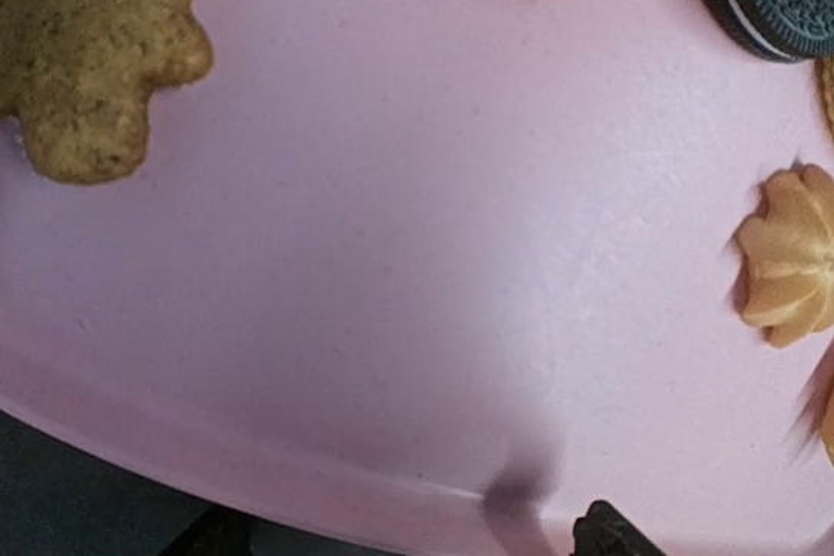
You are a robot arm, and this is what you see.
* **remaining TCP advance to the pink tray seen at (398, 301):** 1.1 centimeters
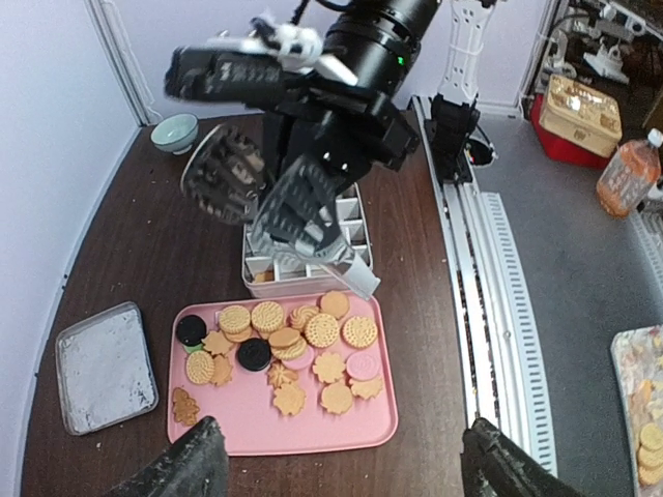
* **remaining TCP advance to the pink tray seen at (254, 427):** 21.8 centimeters
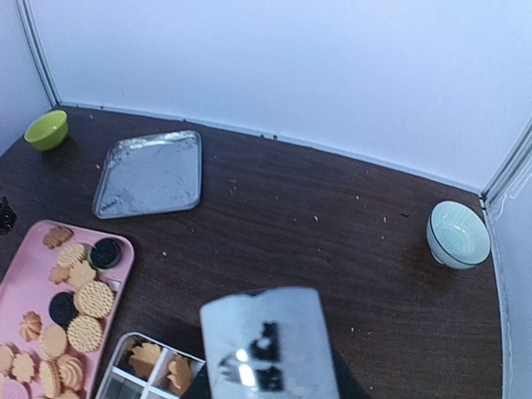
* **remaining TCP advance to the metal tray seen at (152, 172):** 37.6 centimeters
